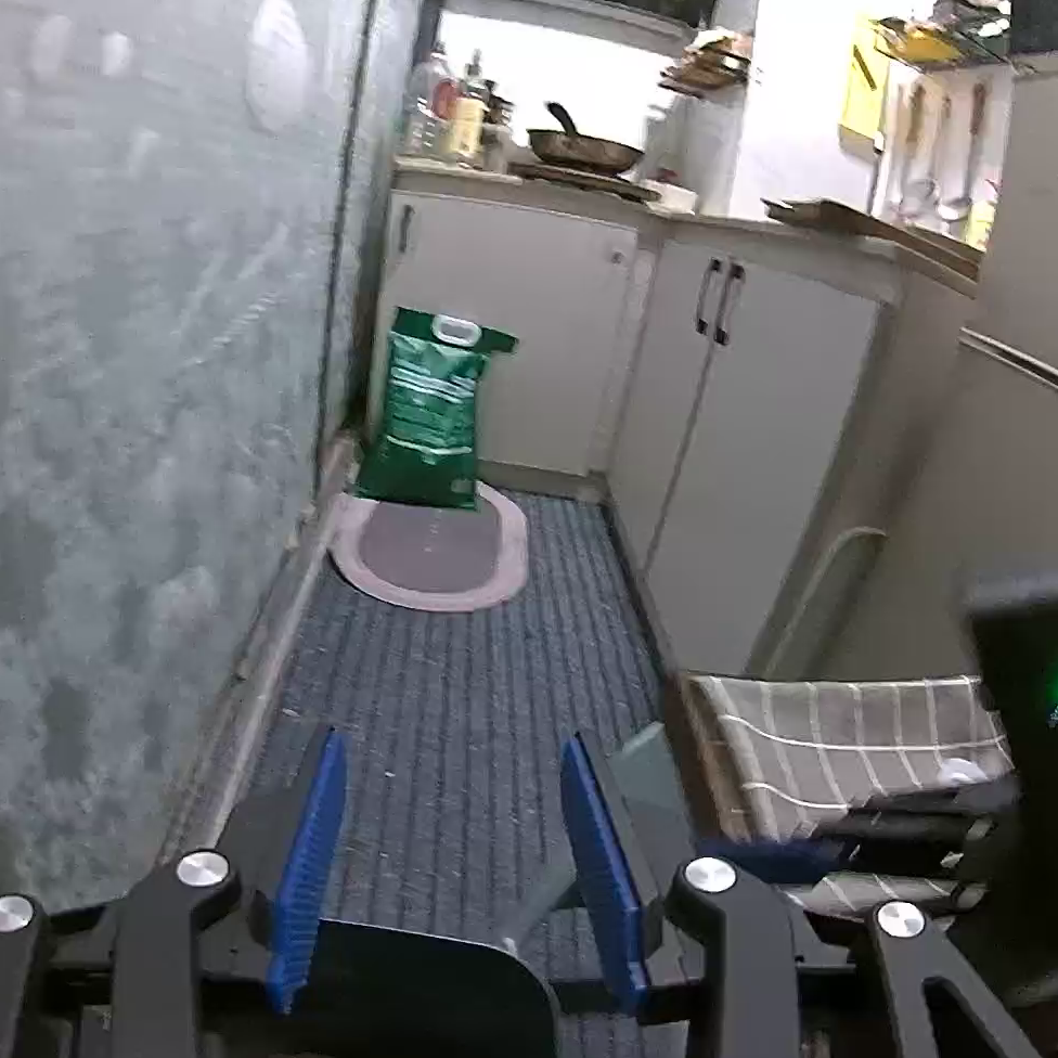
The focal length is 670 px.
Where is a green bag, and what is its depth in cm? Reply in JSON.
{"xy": [423, 452], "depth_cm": 140.4}
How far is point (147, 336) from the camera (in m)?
0.393
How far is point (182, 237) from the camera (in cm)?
40.4
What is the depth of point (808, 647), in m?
0.706
